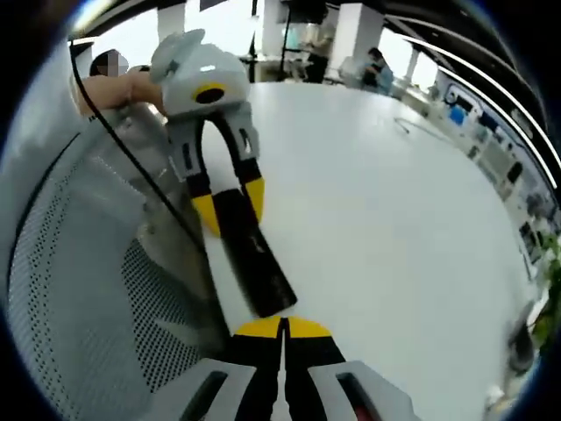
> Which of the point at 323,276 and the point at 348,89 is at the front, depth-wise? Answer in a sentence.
Of the point at 323,276 and the point at 348,89, the shallower in depth is the point at 323,276.
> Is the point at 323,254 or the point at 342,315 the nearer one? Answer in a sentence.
Comparing the point at 323,254 and the point at 342,315, the smaller distance from the camera belongs to the point at 342,315.
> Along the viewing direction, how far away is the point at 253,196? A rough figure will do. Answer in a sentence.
From where the picture was taken, the point at 253,196 is about 18 centimeters away.
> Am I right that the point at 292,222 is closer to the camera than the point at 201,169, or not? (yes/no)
no
